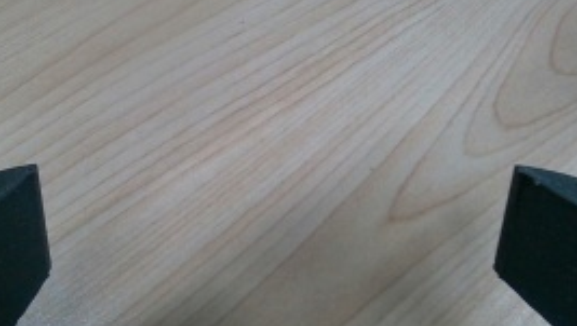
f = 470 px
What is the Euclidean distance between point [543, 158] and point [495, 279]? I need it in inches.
2.4in.
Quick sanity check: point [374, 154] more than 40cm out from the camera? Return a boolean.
False
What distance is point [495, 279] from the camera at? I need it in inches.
7.2in.
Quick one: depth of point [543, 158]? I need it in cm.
21.0cm.
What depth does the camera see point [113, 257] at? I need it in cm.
17.4cm.
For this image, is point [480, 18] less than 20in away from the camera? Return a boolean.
True
